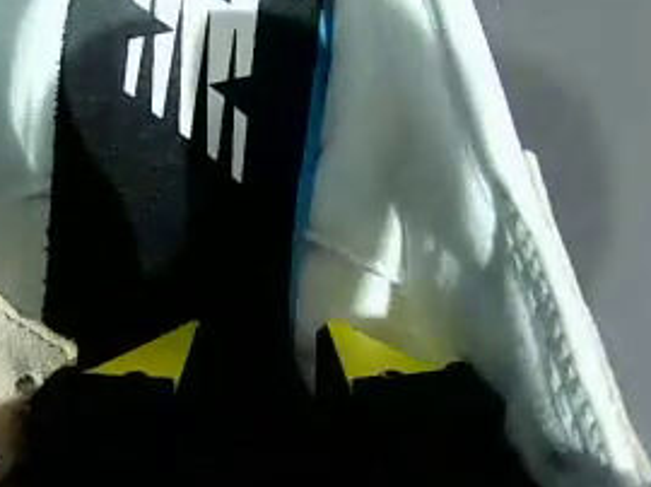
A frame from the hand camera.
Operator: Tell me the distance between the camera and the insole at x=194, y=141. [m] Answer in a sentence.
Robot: The z-distance from the camera to the insole at x=194, y=141 is 0.104 metres.
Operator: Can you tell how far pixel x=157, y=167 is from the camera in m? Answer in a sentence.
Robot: In this image, the depth of pixel x=157, y=167 is roughly 0.104 metres.
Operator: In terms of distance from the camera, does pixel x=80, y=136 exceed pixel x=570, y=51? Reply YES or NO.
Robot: NO
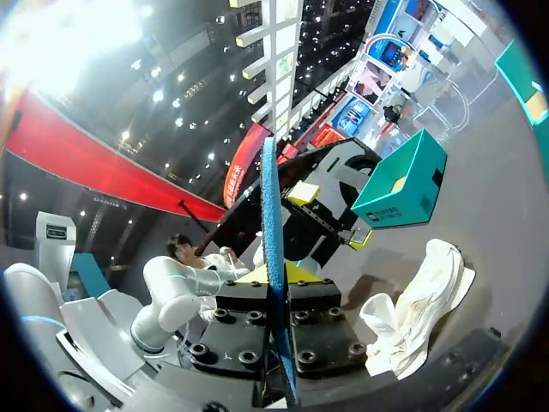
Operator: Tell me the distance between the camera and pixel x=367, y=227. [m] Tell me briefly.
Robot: The z-distance from the camera to pixel x=367, y=227 is 0.804 metres.
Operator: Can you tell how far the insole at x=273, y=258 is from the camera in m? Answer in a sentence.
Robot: In this image, the depth of the insole at x=273, y=258 is roughly 0.092 metres.
